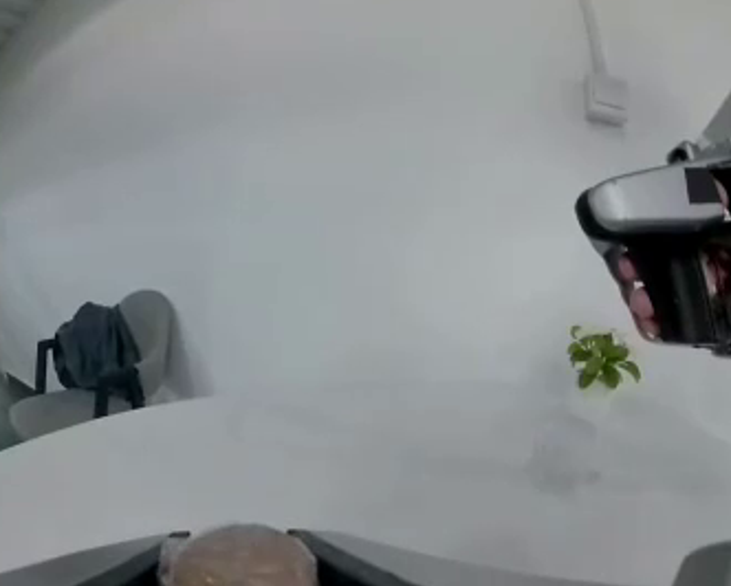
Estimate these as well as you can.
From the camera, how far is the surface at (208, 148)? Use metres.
0.911 m.
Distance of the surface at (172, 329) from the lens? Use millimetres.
975 mm.
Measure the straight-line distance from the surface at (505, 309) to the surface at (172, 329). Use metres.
0.962 m.
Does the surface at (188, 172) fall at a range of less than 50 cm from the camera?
Nope.
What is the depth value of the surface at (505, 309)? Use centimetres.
75.2 cm.
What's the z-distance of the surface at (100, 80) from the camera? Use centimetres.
102.4 cm.
